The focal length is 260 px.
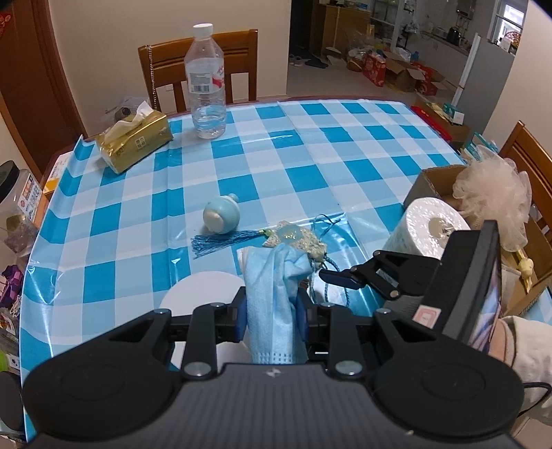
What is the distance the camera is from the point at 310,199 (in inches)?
15.16

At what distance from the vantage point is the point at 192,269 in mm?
310

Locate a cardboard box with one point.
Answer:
[435, 179]

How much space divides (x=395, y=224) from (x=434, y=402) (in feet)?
1.18

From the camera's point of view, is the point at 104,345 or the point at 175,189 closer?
the point at 104,345

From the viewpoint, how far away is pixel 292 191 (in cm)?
39.2

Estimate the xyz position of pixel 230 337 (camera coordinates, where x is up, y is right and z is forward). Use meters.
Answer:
(-0.044, -0.018, 0.100)

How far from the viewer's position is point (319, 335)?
0.325 ft

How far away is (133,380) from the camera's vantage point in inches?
1.97

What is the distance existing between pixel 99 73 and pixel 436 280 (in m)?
2.23

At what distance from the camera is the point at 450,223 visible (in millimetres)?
240

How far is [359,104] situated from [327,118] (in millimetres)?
147

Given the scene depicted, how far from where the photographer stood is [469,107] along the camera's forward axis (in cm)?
152.9

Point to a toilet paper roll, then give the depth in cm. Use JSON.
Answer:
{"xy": [430, 229], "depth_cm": 23.4}

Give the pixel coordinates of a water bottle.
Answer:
[206,82]

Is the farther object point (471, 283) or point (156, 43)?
point (156, 43)

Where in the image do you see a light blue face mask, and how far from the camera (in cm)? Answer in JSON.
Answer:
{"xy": [273, 294], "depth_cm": 13.2}

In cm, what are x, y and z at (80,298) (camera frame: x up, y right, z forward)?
(-9.1, -26.4, 27.0)

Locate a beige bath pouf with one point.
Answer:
(493, 196)

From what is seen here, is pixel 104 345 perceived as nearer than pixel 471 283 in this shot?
Yes

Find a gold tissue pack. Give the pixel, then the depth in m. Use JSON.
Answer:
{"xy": [135, 139], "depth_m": 0.396}

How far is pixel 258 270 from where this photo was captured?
5.64 inches

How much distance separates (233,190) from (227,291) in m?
0.20
